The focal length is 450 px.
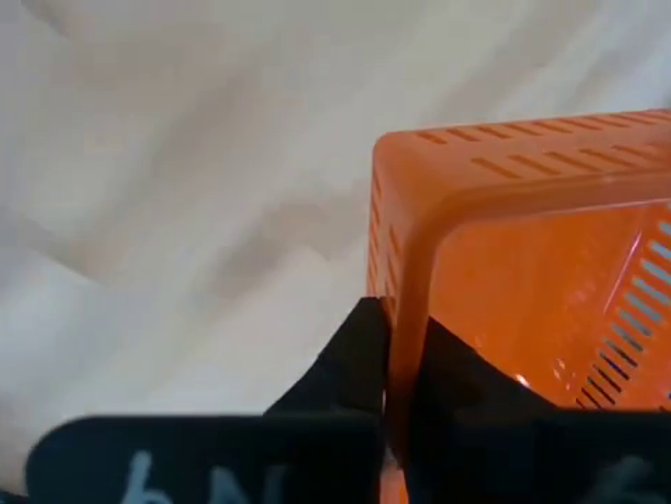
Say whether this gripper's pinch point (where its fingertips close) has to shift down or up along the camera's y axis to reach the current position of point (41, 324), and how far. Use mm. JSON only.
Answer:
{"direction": "down", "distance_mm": 32}

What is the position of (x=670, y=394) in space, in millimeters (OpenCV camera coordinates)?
(118, 50, 160)

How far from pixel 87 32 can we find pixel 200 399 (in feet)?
0.95

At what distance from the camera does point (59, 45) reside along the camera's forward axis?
0.25 metres

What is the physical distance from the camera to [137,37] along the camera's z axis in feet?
0.87

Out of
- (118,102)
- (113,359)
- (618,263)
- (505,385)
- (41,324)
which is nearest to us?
(505,385)

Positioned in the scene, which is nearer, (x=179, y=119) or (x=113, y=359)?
(x=179, y=119)

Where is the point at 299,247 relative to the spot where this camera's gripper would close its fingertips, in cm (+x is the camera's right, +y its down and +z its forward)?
(-3.8, -2.2, 26.5)

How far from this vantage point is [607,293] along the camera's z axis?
161 millimetres

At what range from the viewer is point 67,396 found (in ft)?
1.10

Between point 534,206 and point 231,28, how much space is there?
0.27 metres

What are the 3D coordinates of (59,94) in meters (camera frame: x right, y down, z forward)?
(-0.161, -0.092, 0.259)

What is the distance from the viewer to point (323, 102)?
333 mm

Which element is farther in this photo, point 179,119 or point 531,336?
point 179,119

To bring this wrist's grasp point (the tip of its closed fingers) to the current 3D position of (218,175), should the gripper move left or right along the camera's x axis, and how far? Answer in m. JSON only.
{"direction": "left", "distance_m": 0.092}

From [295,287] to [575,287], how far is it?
258 millimetres

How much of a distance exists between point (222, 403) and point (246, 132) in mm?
242

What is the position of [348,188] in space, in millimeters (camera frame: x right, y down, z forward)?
(11, -52, 372)

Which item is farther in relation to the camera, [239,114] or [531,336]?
[239,114]

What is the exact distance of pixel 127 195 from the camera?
0.979 ft

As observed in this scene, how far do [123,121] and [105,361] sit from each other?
18.1cm

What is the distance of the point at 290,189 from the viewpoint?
35.0cm

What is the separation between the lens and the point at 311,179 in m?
0.35

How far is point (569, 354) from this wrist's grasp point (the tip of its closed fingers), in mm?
106

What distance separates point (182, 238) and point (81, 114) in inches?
4.06

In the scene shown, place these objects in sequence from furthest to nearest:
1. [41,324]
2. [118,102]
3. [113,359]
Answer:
[113,359] > [41,324] > [118,102]

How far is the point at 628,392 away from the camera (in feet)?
0.56
